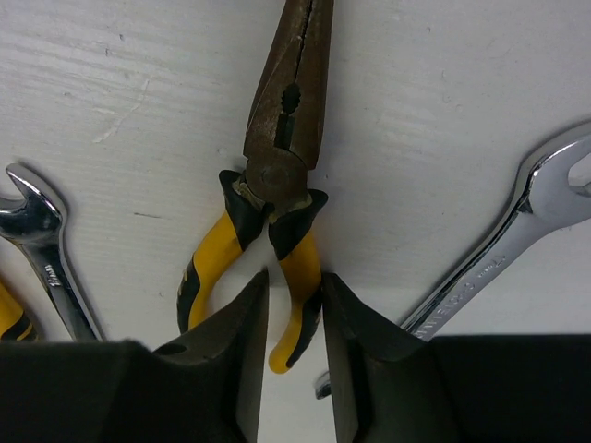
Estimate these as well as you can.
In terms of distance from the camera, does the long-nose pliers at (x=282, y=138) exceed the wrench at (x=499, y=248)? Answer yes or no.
No
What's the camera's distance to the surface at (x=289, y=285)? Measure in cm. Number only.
13.3
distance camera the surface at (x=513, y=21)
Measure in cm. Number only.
8.9
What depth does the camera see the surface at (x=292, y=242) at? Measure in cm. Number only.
11.9
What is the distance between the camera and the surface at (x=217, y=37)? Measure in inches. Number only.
3.7
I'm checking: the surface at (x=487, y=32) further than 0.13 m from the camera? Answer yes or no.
No
